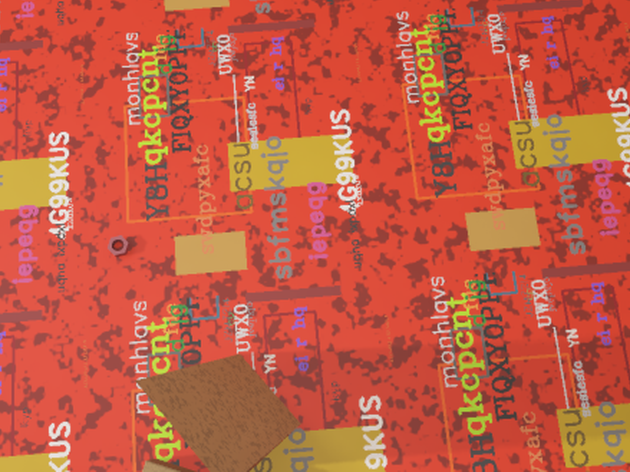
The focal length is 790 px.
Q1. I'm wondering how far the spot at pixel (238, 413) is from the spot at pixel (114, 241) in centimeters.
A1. 17.6

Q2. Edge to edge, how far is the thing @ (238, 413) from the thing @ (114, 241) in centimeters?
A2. 10.4

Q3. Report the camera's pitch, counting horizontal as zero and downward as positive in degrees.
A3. 76

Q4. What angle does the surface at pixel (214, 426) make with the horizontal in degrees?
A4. 76

